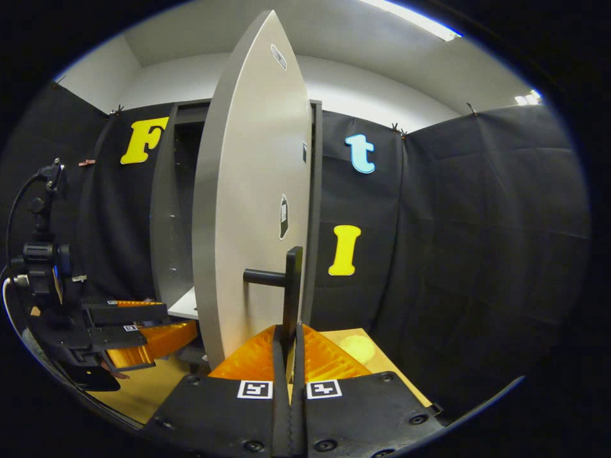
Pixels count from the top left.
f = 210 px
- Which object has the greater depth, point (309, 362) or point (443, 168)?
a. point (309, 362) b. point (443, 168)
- b
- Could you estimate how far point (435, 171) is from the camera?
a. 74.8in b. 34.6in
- b
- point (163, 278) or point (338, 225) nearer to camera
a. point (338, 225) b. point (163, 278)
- b
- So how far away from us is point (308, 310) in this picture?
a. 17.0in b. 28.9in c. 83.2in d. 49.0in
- a
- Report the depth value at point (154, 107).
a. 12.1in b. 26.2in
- b
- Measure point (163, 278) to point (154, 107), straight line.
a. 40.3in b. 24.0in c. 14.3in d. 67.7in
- a
